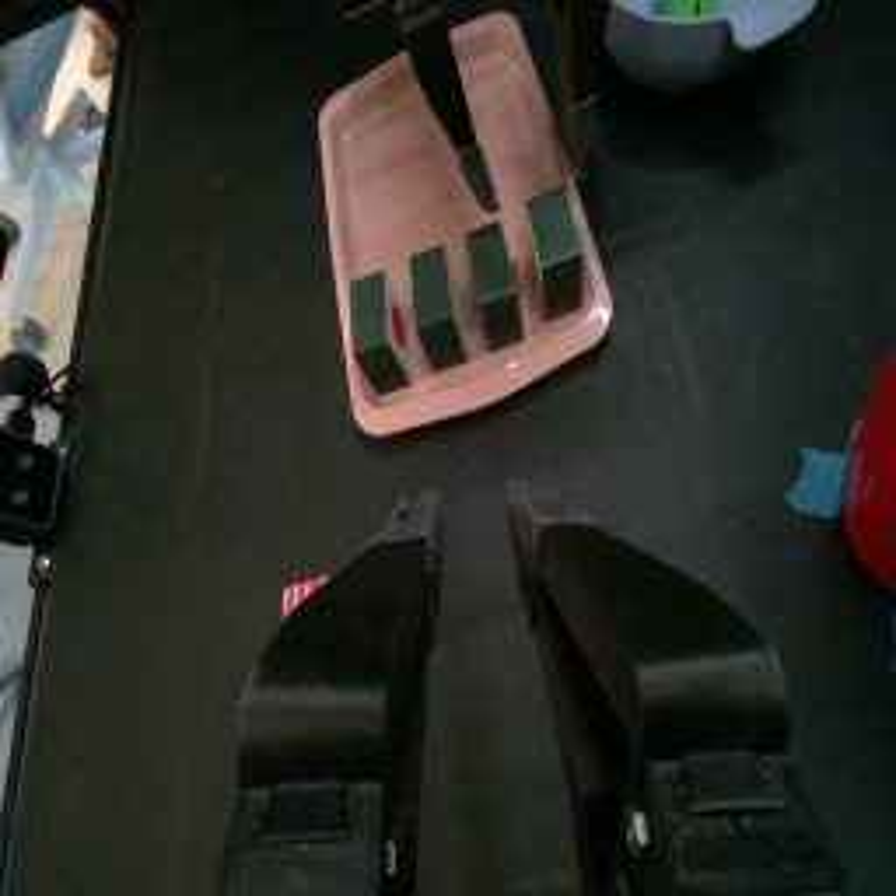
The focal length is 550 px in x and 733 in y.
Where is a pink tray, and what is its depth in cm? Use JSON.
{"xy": [393, 183], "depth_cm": 37.3}
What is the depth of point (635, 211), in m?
0.321
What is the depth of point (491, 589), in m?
0.273
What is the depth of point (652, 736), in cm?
7.1
